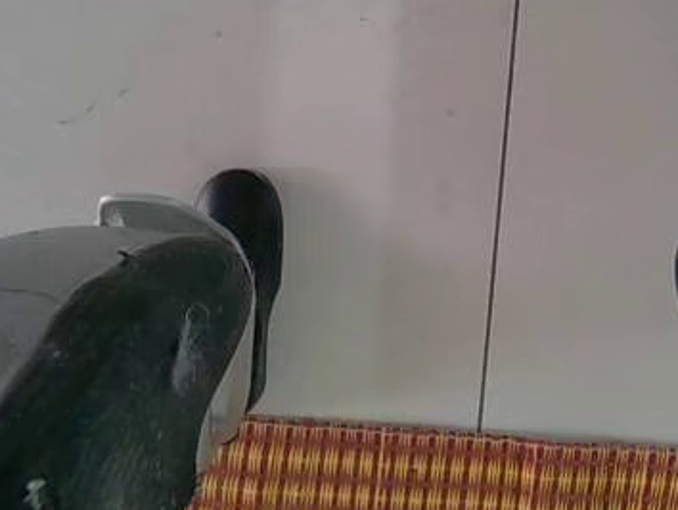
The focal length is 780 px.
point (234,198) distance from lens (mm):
624
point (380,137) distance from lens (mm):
635
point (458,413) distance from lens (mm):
670
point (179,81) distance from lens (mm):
626
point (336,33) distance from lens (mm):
617
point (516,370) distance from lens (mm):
665
